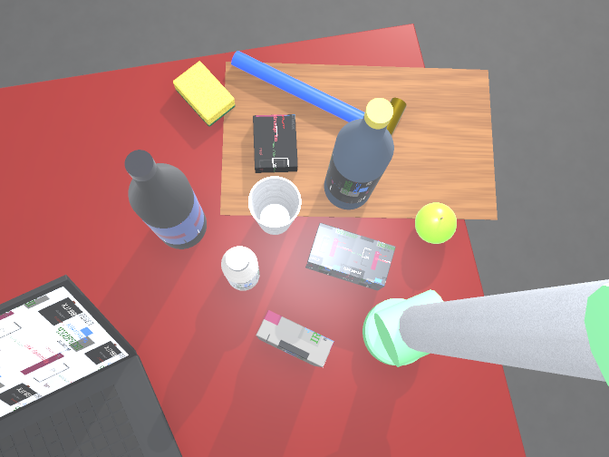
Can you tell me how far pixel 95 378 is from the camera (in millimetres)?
871

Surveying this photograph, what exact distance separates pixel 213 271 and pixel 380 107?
39.2 cm

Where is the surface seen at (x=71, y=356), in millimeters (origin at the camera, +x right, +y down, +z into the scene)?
(-312, 171, 815)

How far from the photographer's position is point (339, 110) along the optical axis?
0.96m

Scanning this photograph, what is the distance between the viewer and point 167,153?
0.96 metres

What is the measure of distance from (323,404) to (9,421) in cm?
44.2

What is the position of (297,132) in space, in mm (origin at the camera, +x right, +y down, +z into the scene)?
(-11, -154, 975)

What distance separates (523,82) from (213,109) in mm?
1332

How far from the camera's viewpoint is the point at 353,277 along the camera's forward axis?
88.1 cm

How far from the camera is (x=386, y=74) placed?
1.00m

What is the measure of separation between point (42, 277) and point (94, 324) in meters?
0.18

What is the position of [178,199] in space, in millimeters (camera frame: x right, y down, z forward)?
(-151, -36, 735)

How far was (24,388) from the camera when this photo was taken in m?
0.82

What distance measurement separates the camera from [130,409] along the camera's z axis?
0.86 meters

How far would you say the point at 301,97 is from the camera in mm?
972

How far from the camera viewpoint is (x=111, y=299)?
90.7cm
